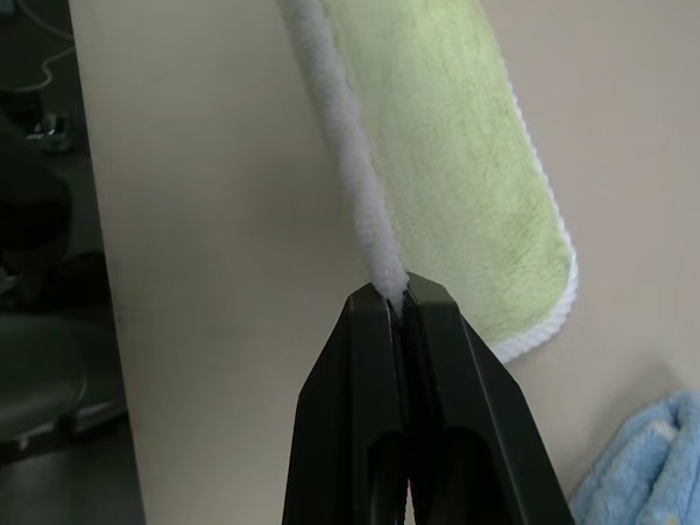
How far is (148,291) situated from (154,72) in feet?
0.369

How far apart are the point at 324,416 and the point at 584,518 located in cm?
18.7

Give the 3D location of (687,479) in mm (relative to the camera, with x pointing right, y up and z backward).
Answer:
(147, -94, -197)

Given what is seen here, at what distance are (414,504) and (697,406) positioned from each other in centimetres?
21.4

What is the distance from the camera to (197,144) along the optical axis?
221mm

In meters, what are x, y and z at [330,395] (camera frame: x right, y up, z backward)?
(-0.003, -0.019, -0.065)

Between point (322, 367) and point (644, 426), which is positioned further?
point (644, 426)

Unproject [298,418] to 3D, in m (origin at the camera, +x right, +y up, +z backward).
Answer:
(-0.007, -0.022, -0.063)

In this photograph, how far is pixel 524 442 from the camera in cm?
6.0

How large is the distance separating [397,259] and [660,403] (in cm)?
20.5

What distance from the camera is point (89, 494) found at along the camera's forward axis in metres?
0.850

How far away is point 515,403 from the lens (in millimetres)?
65

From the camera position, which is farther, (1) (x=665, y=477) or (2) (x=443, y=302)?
(1) (x=665, y=477)

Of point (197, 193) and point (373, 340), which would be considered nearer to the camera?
point (373, 340)

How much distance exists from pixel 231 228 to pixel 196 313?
4.2 centimetres

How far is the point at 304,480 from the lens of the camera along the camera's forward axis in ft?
0.186

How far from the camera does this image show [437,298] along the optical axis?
7.7 cm

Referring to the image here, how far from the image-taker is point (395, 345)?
0.077 m

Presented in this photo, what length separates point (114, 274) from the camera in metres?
0.198

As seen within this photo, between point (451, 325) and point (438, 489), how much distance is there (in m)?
0.024

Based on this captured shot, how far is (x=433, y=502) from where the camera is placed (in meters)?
0.064
